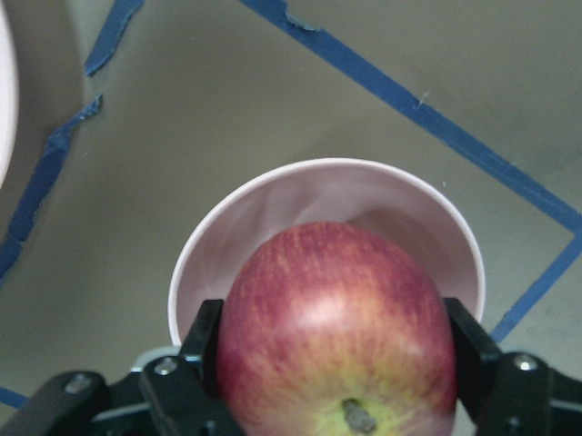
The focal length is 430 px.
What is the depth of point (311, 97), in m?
0.19
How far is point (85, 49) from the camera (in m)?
0.17
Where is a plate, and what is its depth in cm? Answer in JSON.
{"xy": [9, 74], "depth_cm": 14.8}
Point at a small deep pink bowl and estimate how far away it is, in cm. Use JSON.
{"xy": [373, 195], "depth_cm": 19.9}
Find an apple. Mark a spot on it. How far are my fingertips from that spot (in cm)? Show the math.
Where the fingertips would meet: at (329, 319), depth: about 15.9 cm
Apple: at (336, 347), depth: about 10.6 cm
Ahead = object depth - fingertip depth = 10.6 - 15.9 = -5.3 cm
Right of the fingertips: about -0.2 cm
Down from the fingertips: about -0.6 cm
Total distance = sqrt(ahead^2 + right^2 + down^2) = sqrt((-5.3)^2 + (-0.2)^2 + (-0.6)^2) = 5.3 cm
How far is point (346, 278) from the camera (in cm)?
11.6
